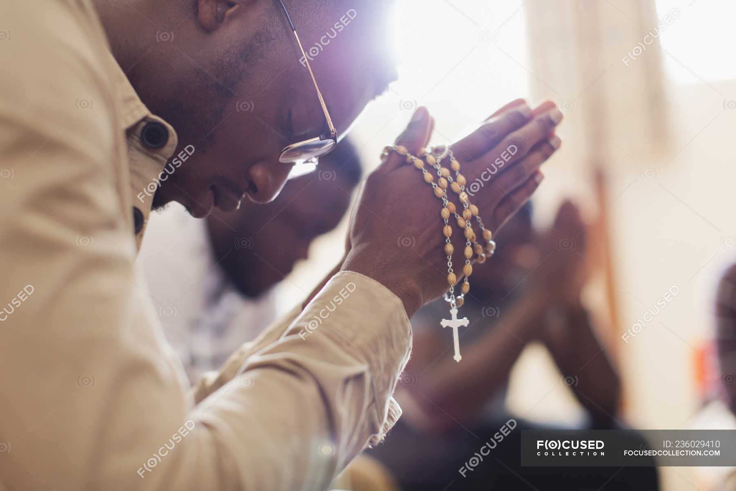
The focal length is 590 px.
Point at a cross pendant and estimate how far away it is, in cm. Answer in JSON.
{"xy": [455, 330], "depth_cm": 46.5}
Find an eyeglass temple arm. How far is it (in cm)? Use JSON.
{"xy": [317, 88], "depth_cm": 42.5}
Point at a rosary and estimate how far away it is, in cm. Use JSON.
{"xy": [447, 229], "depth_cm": 39.1}
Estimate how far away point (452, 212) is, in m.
0.402
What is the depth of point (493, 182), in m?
0.422
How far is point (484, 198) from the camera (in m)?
0.420
